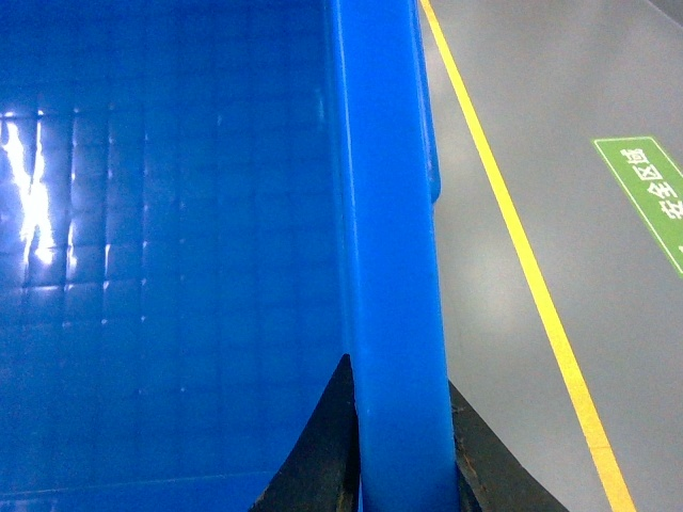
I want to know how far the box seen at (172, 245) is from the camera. 24.1 cm
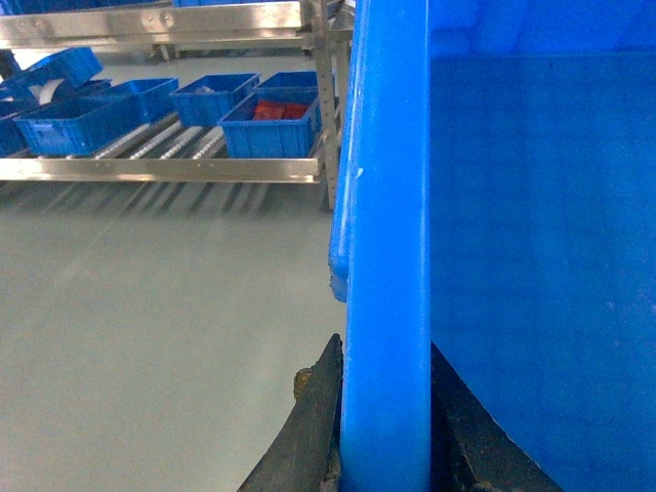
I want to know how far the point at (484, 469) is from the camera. 6.1 cm
